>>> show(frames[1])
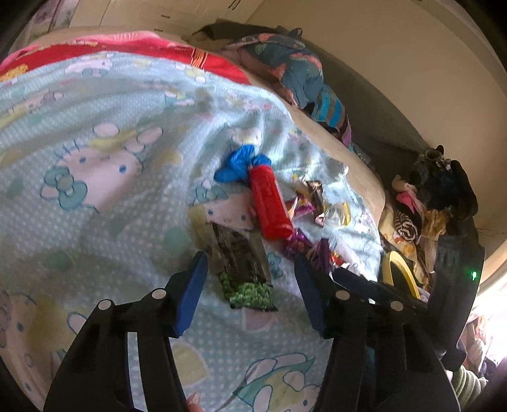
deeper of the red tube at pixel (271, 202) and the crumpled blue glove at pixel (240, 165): the crumpled blue glove
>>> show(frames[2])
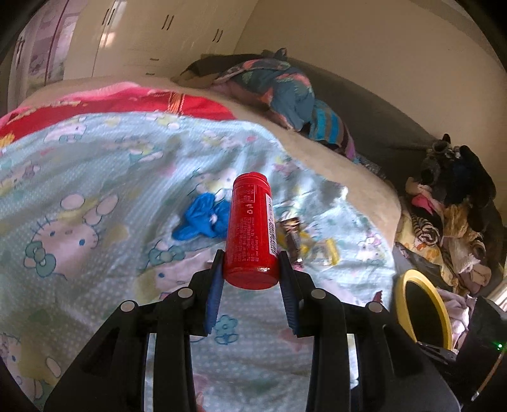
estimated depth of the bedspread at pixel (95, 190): 7.5 inches
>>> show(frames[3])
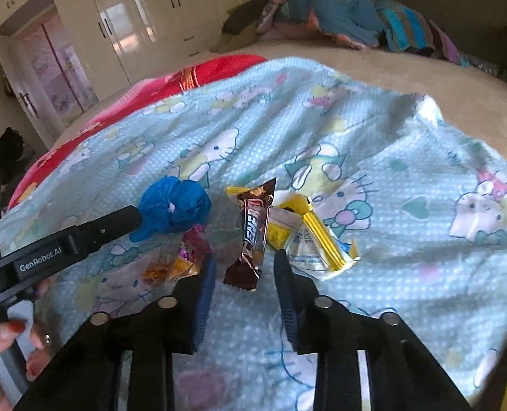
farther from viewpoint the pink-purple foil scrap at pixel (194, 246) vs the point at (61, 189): the point at (61, 189)
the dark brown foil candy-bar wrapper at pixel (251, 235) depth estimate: 5.6 inches
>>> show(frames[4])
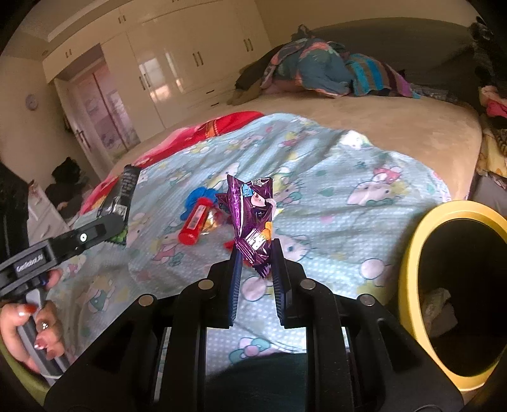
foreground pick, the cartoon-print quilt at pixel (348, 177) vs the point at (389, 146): the cartoon-print quilt at pixel (348, 177)
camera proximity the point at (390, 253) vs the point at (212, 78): the point at (390, 253)
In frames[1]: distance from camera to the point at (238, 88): 17.8 inches
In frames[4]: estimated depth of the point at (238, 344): 6.5 inches
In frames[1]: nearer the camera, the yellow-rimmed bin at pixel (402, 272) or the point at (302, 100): the yellow-rimmed bin at pixel (402, 272)
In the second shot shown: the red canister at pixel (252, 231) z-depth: 4.6 inches
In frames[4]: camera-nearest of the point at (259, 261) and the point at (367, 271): the point at (259, 261)
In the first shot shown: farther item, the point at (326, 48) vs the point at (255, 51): the point at (326, 48)
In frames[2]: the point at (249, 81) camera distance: 43.4 inches
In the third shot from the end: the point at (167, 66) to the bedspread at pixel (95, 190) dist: 104.2 inches
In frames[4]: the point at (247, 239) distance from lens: 4.4 inches
